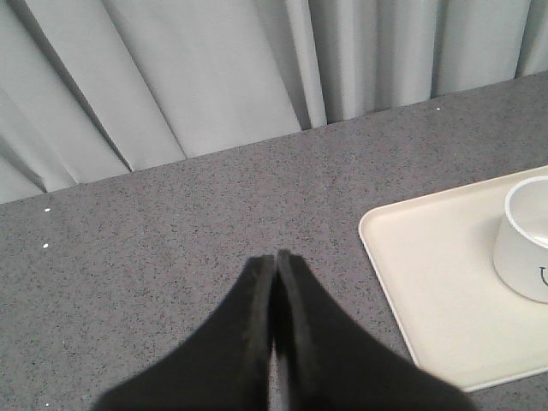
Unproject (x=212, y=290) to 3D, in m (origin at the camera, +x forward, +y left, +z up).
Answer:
(0.483, 0.071, -0.120)

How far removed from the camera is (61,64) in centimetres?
54.9

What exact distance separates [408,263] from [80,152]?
18.96 inches

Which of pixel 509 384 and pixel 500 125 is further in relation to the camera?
pixel 500 125

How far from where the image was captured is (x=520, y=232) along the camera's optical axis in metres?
0.36

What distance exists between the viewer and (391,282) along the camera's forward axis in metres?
0.45

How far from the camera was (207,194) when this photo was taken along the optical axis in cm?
60.1

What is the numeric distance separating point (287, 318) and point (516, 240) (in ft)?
1.16

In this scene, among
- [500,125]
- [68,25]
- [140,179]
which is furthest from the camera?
[140,179]

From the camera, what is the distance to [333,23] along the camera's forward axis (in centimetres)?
58.5

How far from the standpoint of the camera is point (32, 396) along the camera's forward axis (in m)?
0.43

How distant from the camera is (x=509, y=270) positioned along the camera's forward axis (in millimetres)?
404

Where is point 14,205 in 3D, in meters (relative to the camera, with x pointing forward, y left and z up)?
(0.662, 0.406, -0.030)

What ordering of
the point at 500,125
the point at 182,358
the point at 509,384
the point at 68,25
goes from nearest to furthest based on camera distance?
the point at 182,358
the point at 509,384
the point at 68,25
the point at 500,125

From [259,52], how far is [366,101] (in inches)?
8.15

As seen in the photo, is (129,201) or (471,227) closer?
(471,227)

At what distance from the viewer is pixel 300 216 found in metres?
0.54

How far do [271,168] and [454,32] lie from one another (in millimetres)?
345

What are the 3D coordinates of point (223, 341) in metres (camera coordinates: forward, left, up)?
(0.072, 0.009, -0.026)

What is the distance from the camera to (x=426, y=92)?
66.9 centimetres

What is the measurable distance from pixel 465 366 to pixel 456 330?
34 millimetres

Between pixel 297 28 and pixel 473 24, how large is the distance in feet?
0.87
